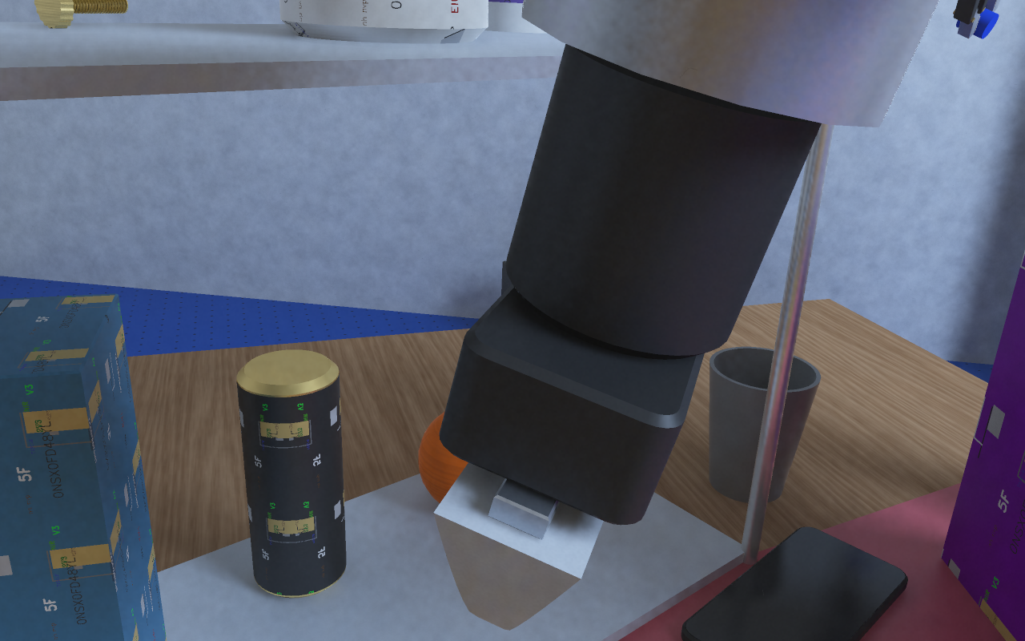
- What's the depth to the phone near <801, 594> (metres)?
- about 0.50 m
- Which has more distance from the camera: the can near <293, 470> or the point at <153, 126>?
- the point at <153, 126>
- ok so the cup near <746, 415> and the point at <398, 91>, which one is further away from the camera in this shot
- the point at <398, 91>
